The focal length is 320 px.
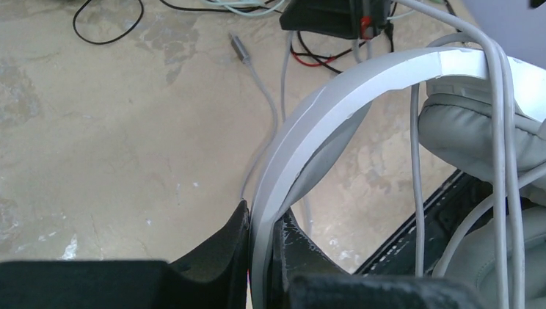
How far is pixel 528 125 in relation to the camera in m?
0.12

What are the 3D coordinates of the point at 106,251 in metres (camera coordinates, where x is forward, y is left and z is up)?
(0.374, 0.194, -0.113)

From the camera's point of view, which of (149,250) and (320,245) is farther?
(320,245)

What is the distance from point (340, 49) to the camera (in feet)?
1.69

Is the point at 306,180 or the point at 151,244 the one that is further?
the point at 151,244

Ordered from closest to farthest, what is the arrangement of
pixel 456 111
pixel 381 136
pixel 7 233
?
pixel 456 111
pixel 7 233
pixel 381 136

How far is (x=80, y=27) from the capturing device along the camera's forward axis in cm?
41.6

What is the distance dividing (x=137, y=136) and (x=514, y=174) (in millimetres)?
395

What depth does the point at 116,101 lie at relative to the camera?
0.41m

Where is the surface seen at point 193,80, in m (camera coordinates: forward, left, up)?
(0.441, 0.110, 0.103)

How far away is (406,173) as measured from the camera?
0.50 metres

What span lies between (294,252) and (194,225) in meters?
0.34

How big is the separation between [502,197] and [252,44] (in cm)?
41.7

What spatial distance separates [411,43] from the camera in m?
0.56

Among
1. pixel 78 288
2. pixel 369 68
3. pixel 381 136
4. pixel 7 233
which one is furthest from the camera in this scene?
pixel 381 136

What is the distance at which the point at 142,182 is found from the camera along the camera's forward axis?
1.308 ft

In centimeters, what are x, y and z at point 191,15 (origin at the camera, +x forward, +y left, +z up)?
(45.9, 11.8, 20.2)

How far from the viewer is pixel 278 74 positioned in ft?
1.56

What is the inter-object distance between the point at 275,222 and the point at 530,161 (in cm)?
10.4

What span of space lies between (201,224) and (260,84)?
0.21 m

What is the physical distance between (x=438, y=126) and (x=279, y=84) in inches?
13.68

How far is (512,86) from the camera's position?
0.11 m
